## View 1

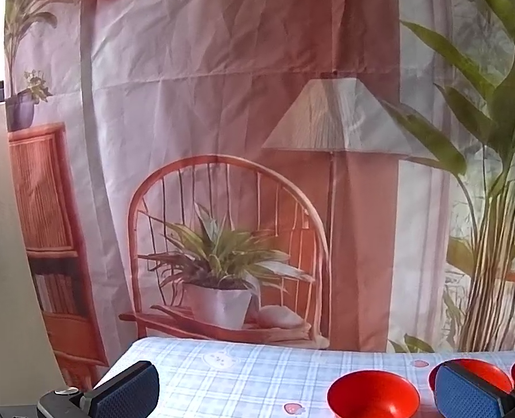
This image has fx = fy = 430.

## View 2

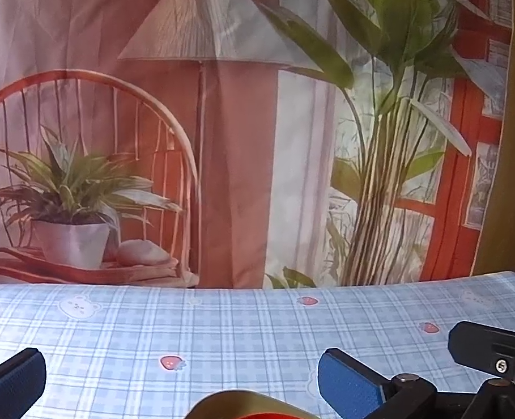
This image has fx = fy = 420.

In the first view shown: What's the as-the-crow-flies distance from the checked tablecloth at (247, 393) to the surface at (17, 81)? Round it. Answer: 0.86 meters
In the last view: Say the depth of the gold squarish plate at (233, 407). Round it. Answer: 0.38 meters
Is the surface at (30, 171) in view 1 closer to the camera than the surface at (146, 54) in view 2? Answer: no
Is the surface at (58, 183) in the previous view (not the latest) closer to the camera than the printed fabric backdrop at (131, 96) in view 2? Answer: no
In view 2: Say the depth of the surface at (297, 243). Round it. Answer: 0.73 meters
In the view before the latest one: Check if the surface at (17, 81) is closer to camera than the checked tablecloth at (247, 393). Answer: no
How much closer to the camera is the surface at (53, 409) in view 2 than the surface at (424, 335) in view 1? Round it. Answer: 0.37 meters
